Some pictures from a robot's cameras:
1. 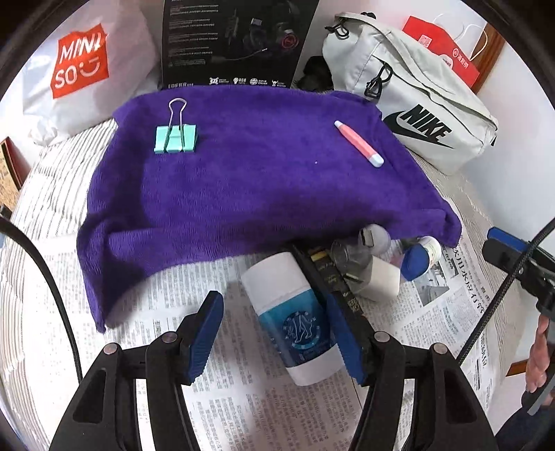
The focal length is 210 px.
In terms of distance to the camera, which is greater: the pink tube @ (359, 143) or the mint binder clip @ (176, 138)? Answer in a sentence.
Of the pink tube @ (359, 143) and the mint binder clip @ (176, 138), the one farther from the camera is the pink tube.
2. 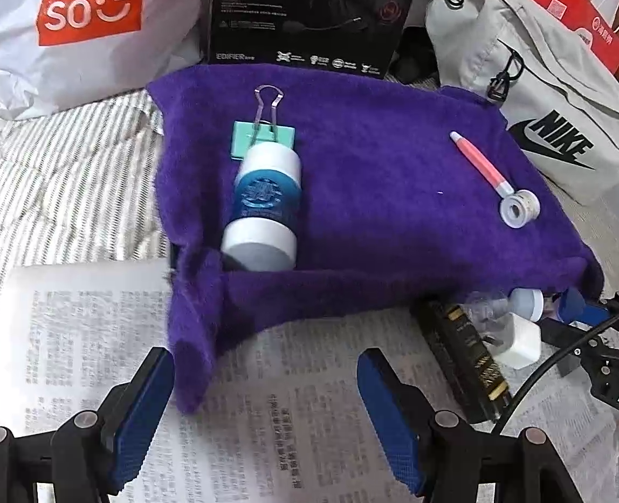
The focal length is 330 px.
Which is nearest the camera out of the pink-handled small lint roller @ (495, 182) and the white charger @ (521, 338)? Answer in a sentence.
Comparing how far the pink-handled small lint roller @ (495, 182) and the white charger @ (521, 338) are from the camera, the nearer is the white charger.
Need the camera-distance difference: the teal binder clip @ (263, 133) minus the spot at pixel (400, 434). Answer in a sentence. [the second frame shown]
The range offset of the teal binder clip @ (263, 133) beyond the spot at pixel (400, 434) is 0.146m.
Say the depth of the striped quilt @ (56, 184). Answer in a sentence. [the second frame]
The depth of the striped quilt @ (56, 184) is 0.184m.
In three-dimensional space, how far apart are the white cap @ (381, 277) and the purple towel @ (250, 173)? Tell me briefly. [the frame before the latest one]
Straight-line distance, the white cap @ (381, 277) to the purple towel @ (250, 173): 0.139m.
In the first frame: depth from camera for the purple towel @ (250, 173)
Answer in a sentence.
The z-distance from the camera to the purple towel @ (250, 173) is 0.184m.
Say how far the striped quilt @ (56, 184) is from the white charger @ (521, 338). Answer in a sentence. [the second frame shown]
The white charger @ (521, 338) lies at a distance from the striped quilt @ (56, 184) of about 0.330m.
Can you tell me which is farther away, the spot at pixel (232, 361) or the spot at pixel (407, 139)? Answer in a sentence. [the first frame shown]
As for the spot at pixel (232, 361) and the spot at pixel (407, 139), the farther away is the spot at pixel (407, 139).
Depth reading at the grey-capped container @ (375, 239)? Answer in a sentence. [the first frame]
Seen from the camera, the grey-capped container @ (375, 239) lies at a depth of 0.143m.
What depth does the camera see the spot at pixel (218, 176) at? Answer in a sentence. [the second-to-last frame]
Measured from the camera, the spot at pixel (218, 176) is 0.175m away.
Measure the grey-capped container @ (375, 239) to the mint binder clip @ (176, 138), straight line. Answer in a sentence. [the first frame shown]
The actual distance between the grey-capped container @ (375, 239) and the mint binder clip @ (176, 138) is close to 0.197m.
